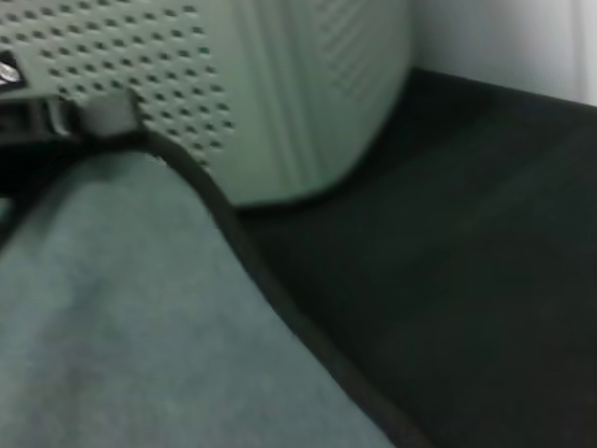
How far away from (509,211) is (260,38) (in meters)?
0.137

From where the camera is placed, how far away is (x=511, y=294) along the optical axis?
1.053 ft

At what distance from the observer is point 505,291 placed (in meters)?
0.323

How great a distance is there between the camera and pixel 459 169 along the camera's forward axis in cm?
41.4

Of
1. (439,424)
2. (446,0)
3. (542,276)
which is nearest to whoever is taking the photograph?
(439,424)

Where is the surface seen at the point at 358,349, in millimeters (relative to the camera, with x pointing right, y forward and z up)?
(23, 313, -48)

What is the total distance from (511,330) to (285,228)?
13.6 cm

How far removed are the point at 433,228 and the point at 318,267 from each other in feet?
0.184

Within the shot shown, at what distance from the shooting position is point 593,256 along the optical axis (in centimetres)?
32.9

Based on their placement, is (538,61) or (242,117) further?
(538,61)

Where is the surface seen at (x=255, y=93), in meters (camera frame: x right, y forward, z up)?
(-0.020, 0.377, 0.061)

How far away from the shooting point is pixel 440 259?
13.80 inches

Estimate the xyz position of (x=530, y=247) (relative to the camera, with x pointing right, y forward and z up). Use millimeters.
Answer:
(98, 344, -10)

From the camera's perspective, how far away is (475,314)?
0.315 meters

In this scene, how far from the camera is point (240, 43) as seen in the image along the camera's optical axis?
0.363m

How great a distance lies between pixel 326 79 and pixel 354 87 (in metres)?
0.033

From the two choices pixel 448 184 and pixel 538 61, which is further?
pixel 538 61

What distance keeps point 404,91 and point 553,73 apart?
0.090m

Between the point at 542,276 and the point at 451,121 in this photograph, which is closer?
the point at 542,276

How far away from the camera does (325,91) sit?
39.6 cm

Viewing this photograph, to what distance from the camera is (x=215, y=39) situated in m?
0.364

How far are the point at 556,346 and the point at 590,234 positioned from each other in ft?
0.235

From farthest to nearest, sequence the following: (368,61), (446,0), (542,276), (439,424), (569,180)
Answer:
(446,0) → (368,61) → (569,180) → (542,276) → (439,424)
